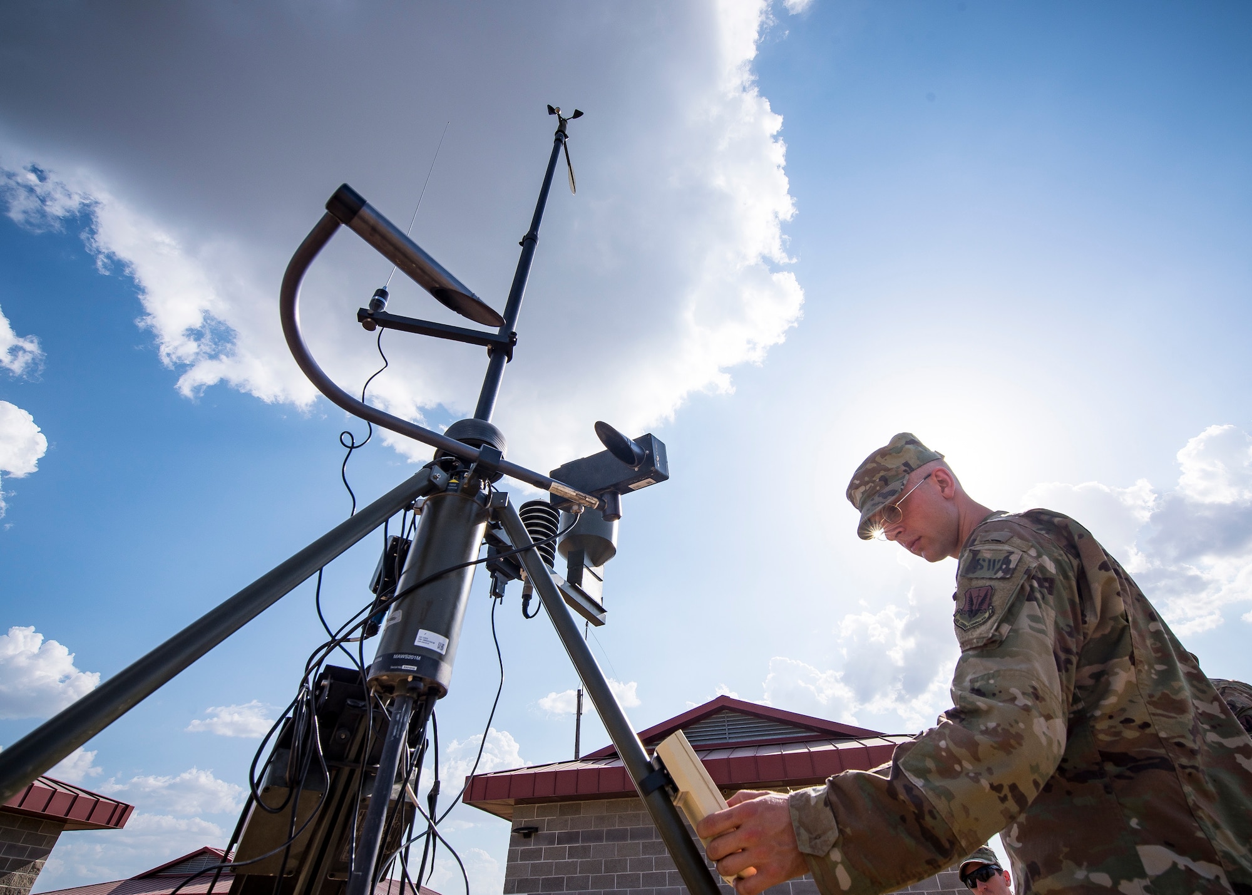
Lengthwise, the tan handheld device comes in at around 0.2 m.
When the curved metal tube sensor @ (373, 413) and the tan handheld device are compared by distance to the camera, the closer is the tan handheld device.
